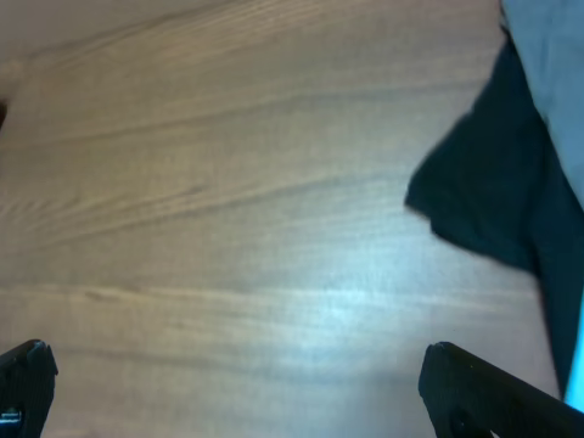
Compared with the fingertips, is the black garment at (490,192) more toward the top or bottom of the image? top
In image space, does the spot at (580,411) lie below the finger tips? yes
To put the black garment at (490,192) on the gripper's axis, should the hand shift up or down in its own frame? down
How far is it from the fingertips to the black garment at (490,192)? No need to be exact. about 0.34 meters
